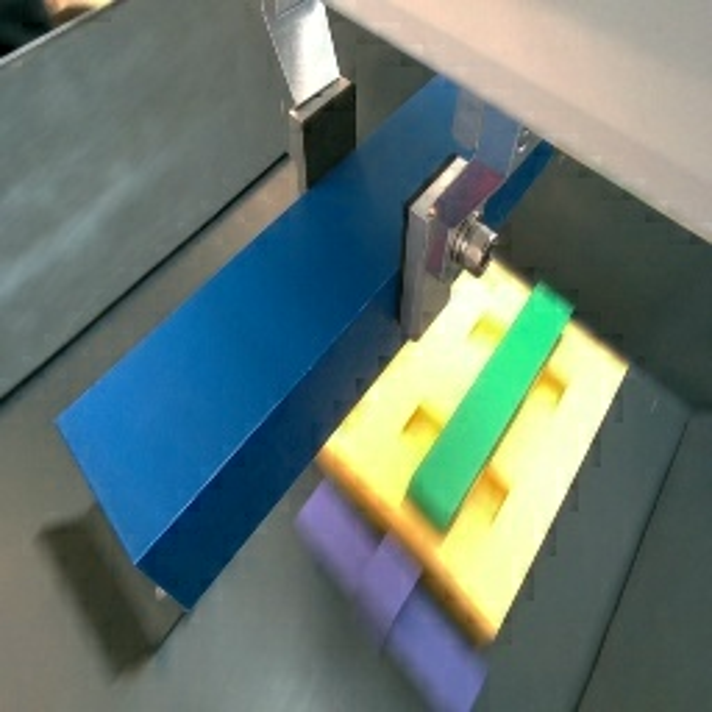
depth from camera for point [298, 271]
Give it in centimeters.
13.6 cm.
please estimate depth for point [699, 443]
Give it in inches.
16.3 in.
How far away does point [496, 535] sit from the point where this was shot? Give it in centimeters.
34.4 cm.
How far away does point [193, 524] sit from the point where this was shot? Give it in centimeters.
10.9 cm.
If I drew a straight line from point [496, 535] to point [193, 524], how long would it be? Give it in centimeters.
29.2 cm.
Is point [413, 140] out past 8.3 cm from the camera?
Yep.
